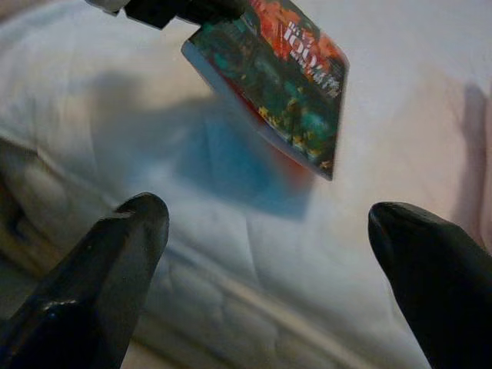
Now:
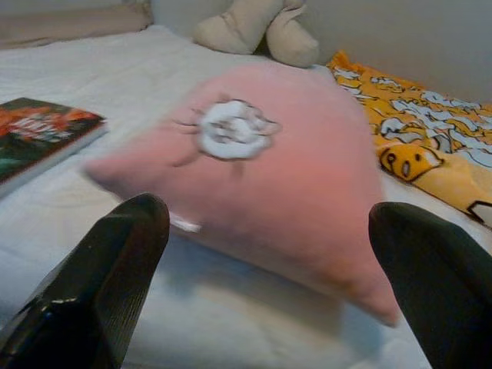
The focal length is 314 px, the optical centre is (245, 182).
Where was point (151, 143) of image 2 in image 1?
out of view
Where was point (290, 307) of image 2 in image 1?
out of view
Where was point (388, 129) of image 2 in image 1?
out of view
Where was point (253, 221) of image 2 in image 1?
out of view
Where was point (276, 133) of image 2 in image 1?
out of view
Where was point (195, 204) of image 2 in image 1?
out of view
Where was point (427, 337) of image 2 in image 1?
on the gripper
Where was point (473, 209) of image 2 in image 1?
out of view
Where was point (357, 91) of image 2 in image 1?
out of view
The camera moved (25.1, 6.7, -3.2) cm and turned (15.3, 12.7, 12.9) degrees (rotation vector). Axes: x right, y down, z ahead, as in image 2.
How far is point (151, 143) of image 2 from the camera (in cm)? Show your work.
Match in image 1: out of view, so can't triangulate
Depth by eye ≈ 26.9 cm
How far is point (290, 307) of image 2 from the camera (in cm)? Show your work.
Match in image 1: out of view, so can't triangulate
Depth by eye ≈ 29.6 cm
